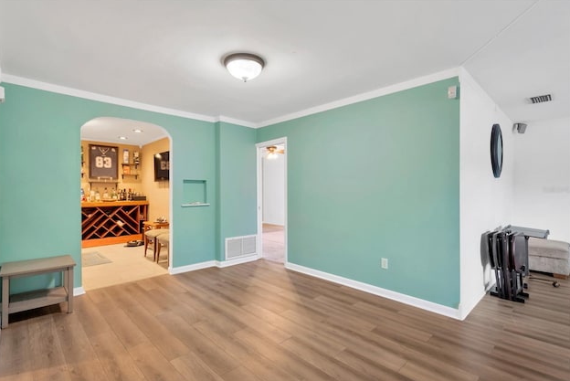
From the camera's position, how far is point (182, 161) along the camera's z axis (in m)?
4.41

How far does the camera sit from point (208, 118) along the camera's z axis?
471 cm

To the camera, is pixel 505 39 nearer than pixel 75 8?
No

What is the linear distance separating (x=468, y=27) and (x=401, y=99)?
3.73 ft

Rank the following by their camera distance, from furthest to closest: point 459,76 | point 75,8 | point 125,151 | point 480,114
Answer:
point 125,151 → point 480,114 → point 459,76 → point 75,8

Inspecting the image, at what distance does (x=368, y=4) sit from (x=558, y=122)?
4835 mm

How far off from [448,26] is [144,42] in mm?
2347

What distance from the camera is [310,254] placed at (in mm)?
4314

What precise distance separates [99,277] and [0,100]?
103 inches

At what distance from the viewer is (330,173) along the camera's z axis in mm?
4015

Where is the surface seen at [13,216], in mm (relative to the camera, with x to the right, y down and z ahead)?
(-2894, 272, 3031)

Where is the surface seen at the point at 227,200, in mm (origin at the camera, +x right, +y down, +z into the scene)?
(-956, 168, 4787)

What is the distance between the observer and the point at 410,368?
2.04 meters

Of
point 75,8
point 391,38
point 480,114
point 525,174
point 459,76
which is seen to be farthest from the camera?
point 525,174

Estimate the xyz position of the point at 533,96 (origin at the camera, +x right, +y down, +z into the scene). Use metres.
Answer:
(3.15, -1.20, 3.66)

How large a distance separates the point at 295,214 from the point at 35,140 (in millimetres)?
3384

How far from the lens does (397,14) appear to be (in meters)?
1.96

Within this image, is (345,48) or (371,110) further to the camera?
(371,110)

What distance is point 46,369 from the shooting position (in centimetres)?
202

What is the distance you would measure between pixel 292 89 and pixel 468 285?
2.85m

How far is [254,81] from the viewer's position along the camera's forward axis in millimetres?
3201

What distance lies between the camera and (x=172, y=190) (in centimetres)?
430
